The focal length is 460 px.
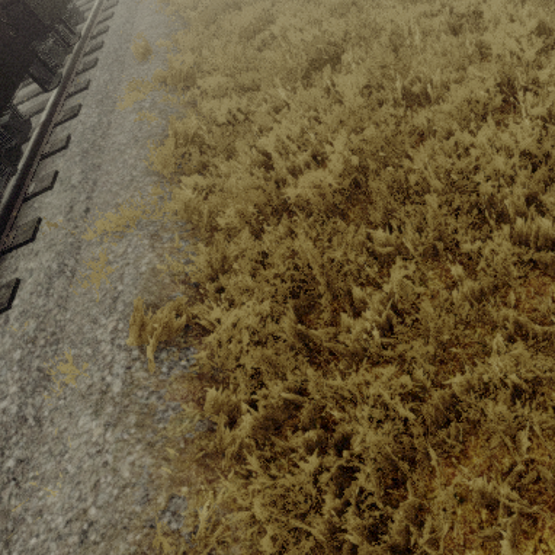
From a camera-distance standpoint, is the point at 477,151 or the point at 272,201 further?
the point at 272,201

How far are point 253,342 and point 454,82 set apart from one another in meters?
3.66

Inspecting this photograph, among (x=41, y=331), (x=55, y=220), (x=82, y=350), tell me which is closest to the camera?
(x=82, y=350)

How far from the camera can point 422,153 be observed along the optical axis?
3868 millimetres

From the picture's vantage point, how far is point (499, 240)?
3.36 meters

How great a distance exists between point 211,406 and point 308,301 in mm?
1211

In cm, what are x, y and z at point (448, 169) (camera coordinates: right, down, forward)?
(153, -97, 389)

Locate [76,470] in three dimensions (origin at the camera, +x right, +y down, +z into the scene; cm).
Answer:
(-140, 133, 382)

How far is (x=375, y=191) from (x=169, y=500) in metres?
2.85

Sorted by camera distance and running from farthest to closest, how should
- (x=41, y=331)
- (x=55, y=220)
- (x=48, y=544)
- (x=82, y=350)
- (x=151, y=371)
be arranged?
(x=55, y=220), (x=41, y=331), (x=82, y=350), (x=151, y=371), (x=48, y=544)

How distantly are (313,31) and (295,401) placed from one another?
546 cm

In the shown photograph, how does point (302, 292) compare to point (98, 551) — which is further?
point (302, 292)

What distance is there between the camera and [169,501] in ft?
11.5

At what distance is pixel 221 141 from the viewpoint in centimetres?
609

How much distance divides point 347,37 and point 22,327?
17.4ft

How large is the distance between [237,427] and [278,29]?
6345mm

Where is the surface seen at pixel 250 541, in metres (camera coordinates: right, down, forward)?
(-0.14, 1.68, 3.37)

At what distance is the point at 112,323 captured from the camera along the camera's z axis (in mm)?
4616

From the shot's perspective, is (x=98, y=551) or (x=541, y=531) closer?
(x=541, y=531)

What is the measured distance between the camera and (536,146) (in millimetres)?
3729

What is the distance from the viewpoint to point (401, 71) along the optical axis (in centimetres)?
510

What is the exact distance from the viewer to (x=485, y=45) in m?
4.72

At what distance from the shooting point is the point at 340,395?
12.1ft
